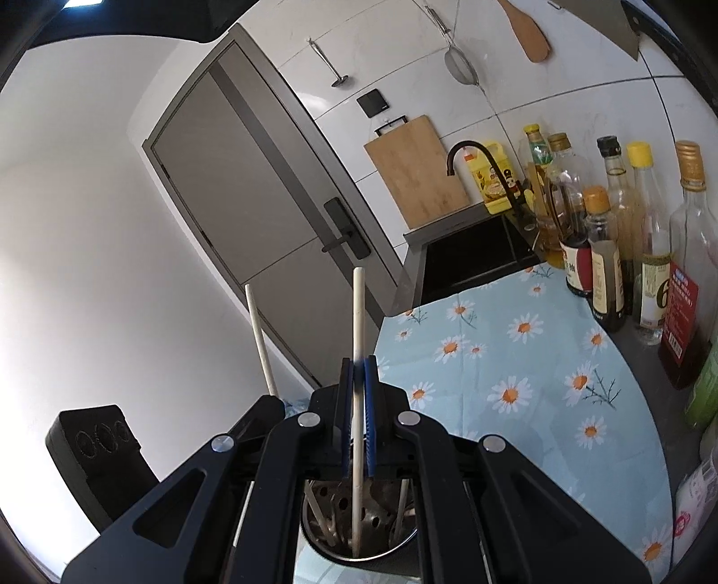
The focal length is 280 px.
### Between the black sink at (471, 256) and the daisy-print blue cloth at (516, 359), which is nearer the lens?
the daisy-print blue cloth

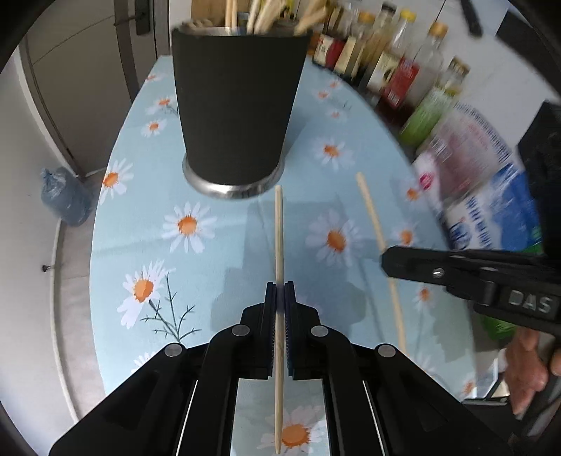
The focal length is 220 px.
### Between the daisy-print tablecloth at (217, 281) and the black utensil holder at (235, 105), which is nearer the lens?
the black utensil holder

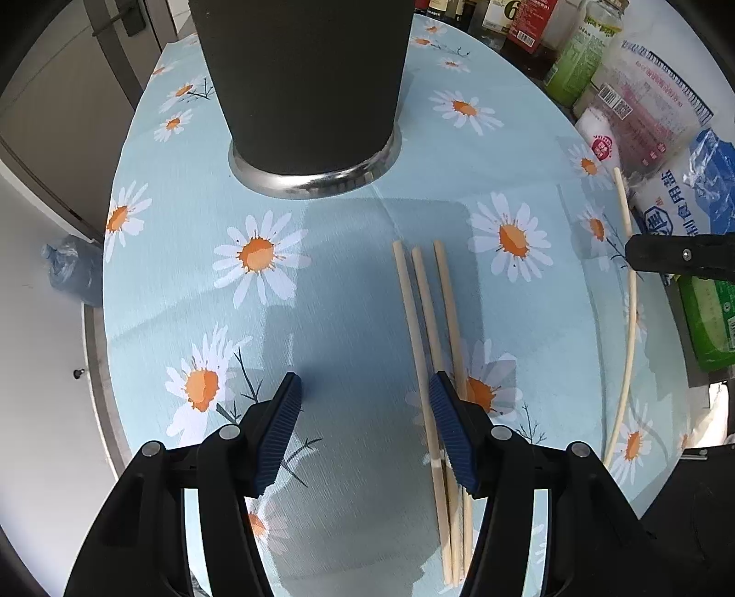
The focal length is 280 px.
### Between the black utensil holder at (308, 82) and pixel (389, 474), which is nearer the lens?
the black utensil holder at (308, 82)

